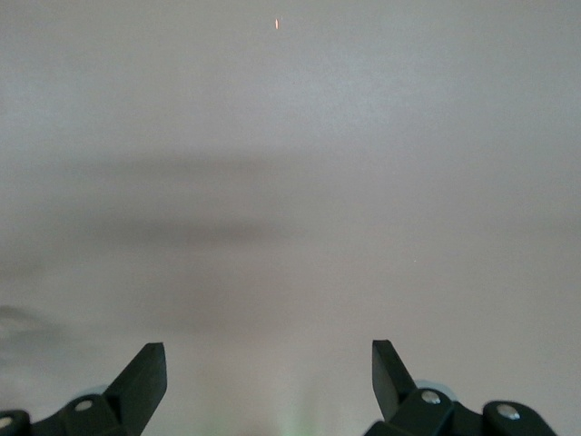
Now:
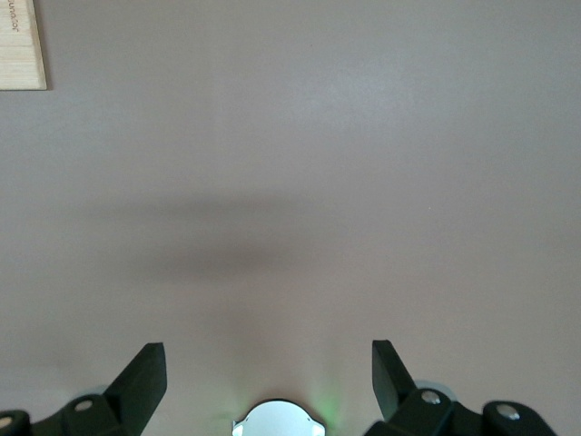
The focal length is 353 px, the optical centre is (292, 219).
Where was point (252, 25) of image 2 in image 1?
[226, 59]
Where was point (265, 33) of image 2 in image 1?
[240, 68]
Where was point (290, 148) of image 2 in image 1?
[265, 195]
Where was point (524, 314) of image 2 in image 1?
[504, 369]
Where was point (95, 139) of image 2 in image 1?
[44, 177]
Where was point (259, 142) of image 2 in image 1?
[231, 187]
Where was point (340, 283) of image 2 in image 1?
[316, 336]
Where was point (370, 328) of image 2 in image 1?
[346, 381]
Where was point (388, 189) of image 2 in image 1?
[371, 241]
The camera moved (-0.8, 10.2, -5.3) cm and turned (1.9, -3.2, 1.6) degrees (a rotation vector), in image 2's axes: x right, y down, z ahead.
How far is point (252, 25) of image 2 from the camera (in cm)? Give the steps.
Same point in image 1: (226, 59)
Lens distortion: small
Corrected for the turn = (226, 59) rotated by (-1.9, 3.2, -1.6) degrees = (243, 76)
Parallax in y = 76 - 25 = 51 px
Pixels from centre = 76 - 219 = -143 px
Depth = (focal length × move down - pixels from centre × move ahead) / parallax = (353 × 10.2 - (-143) × (-5.3)) / 51 = (3600.6 - 757.9) / 51 = 2842.7 / 51 = 55.7 cm
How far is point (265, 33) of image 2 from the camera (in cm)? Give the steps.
Same point in image 1: (240, 68)
Lens distortion: small
Corrected for the turn = (240, 68) rotated by (-1.9, 3.2, -1.6) degrees = (257, 84)
Parallax in y = 84 - 33 = 51 px
Pixels from centre = 84 - 219 = -135 px
Depth = (focal length × move down - pixels from centre × move ahead) / parallax = (353 × 10.2 - (-135) × (-5.3)) / 51 = (3600.6 - 715.5) / 51 = 2885.1 / 51 = 56.6 cm
